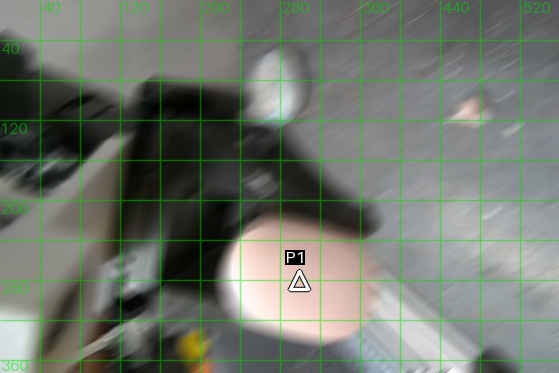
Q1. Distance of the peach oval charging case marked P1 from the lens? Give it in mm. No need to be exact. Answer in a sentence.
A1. The peach oval charging case marked P1 is at a depth of 128 millimeters.

